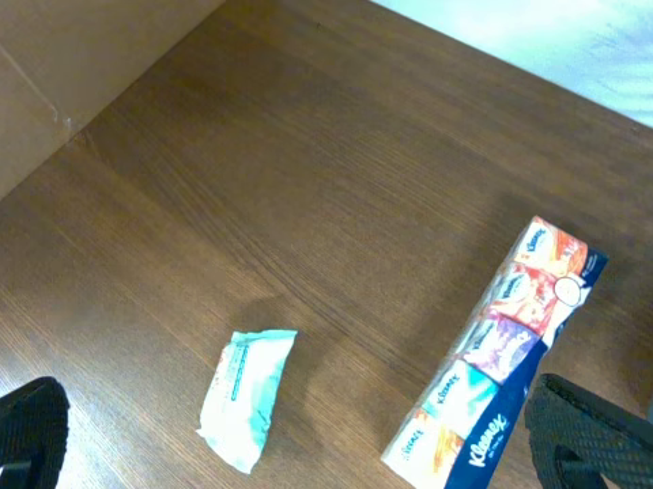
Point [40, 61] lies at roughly 480 mm from the camera.
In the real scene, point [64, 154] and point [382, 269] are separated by 430 mm, point to point.
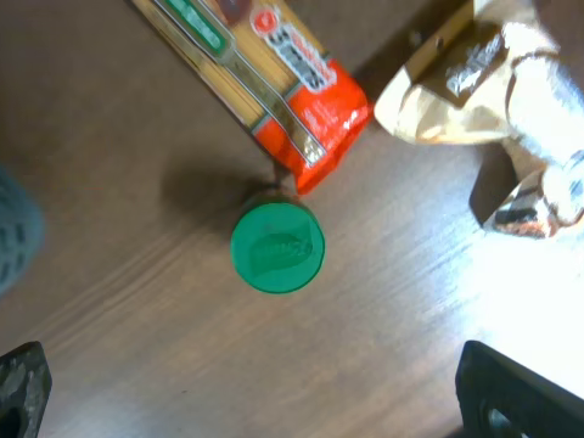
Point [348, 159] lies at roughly 346 mm from the camera.
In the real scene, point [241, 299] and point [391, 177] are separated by 174 mm, point to point.
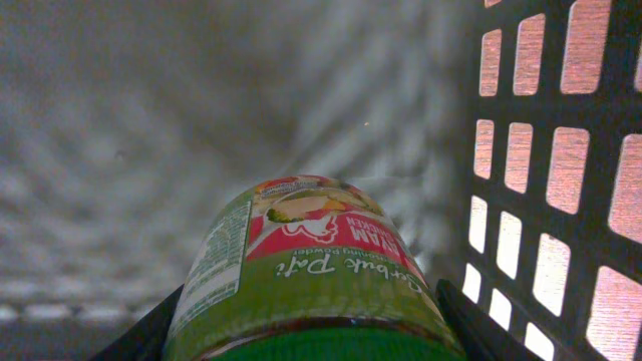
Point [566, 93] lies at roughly 98 mm from the camera.
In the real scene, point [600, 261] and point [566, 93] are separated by 50 mm, point to point.
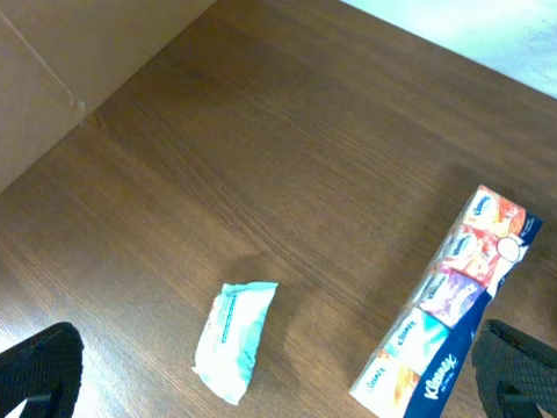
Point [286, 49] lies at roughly 605 mm from the camera.
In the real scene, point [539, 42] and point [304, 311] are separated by 461 mm, point to point.
